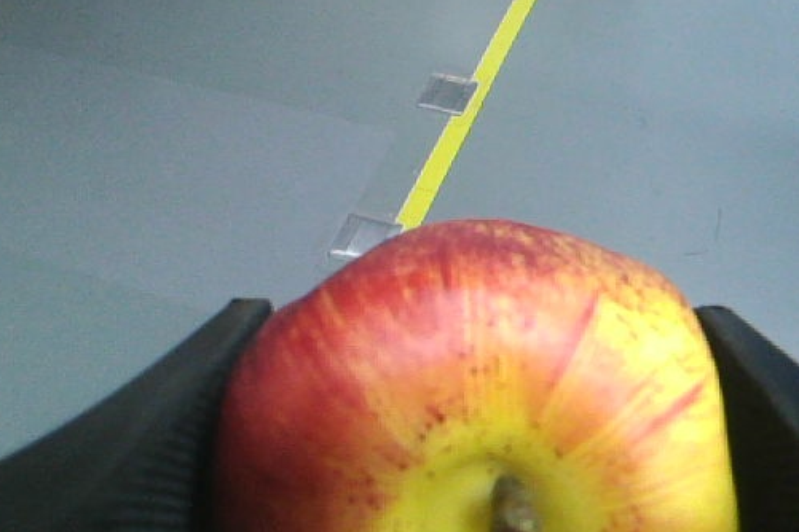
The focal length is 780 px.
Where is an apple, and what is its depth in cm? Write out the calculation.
Pixel: (491, 395)
Edges: (225, 395), (720, 395)
Size in pixels = 720 - 225 = 495 px
Actual size: about 6.3 cm
Depth = focal length * actual size / size in pixels = 780 * 6.3 / 495 = 9.9 cm
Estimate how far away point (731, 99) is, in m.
1.782
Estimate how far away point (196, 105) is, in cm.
187.2
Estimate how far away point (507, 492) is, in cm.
9.4
